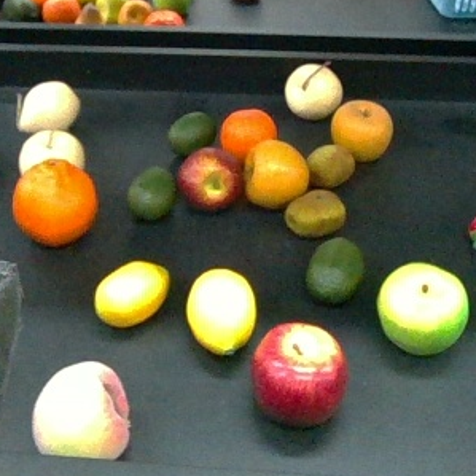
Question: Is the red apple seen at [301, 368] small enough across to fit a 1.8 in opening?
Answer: No.

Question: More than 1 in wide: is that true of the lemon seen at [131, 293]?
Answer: Yes.

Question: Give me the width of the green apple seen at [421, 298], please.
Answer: 3.3 in.

